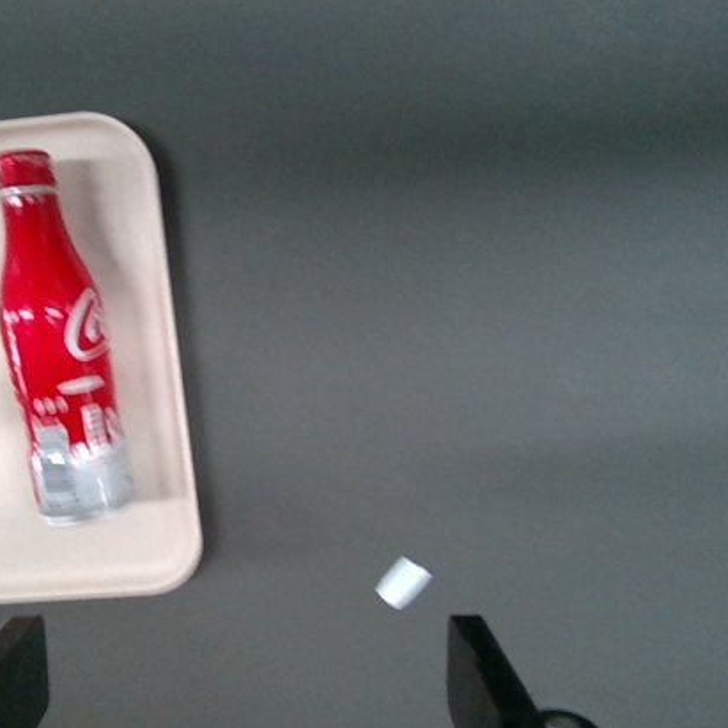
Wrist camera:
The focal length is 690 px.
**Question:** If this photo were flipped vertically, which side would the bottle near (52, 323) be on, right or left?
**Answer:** Left

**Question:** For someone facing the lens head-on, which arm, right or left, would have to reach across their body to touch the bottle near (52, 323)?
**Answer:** Left

